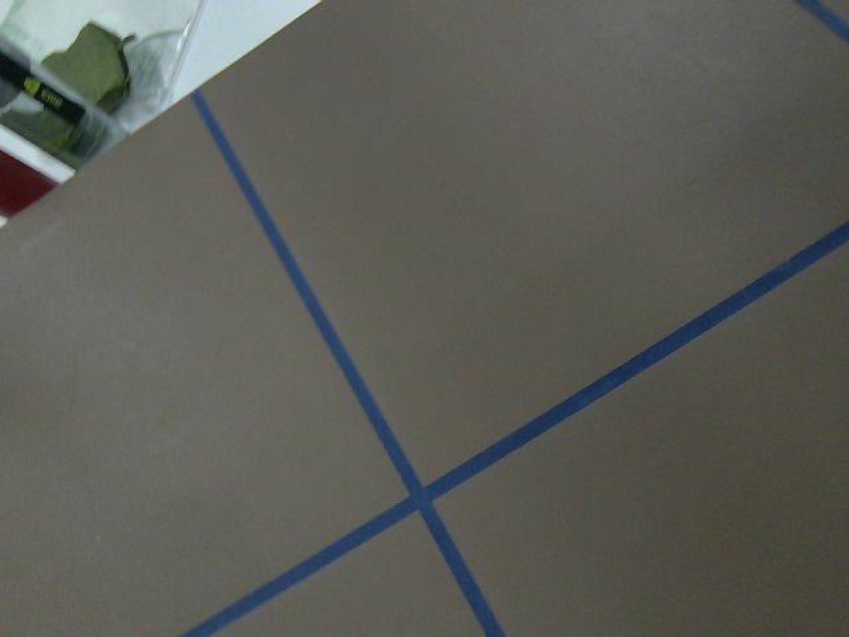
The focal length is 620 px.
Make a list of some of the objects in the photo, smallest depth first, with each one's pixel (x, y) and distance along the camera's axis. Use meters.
black marker: [13, 72], 0.516 m
red object: [21, 185], 0.552 m
green leaf: [94, 65], 0.661 m

